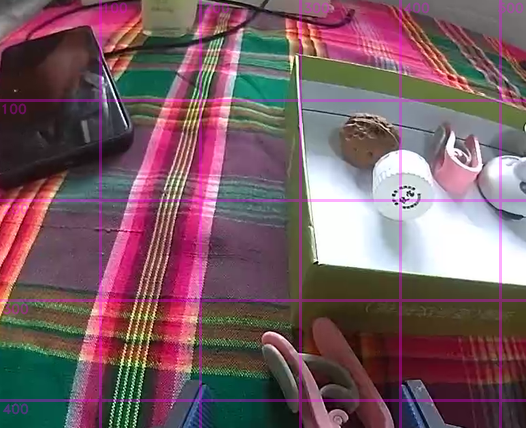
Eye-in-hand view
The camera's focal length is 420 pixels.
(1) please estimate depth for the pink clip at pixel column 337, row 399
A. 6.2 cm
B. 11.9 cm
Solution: B. 11.9 cm
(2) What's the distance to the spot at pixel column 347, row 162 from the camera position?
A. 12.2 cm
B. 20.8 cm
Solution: B. 20.8 cm
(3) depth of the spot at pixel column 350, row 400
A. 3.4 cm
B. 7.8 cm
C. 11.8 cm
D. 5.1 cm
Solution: C. 11.8 cm
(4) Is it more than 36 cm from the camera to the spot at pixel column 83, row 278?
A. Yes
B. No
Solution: B. No
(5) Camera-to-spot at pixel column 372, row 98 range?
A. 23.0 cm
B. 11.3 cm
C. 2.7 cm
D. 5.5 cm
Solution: A. 23.0 cm
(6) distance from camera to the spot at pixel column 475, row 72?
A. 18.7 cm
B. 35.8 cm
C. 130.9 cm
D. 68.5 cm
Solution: B. 35.8 cm
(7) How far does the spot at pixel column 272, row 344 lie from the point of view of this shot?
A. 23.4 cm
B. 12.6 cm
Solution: B. 12.6 cm
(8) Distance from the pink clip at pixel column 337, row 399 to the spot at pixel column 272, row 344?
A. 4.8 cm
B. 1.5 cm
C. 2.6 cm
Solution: C. 2.6 cm
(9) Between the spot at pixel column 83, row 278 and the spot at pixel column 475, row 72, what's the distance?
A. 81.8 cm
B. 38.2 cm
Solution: B. 38.2 cm
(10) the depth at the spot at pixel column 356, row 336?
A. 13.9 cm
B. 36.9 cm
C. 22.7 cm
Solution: A. 13.9 cm
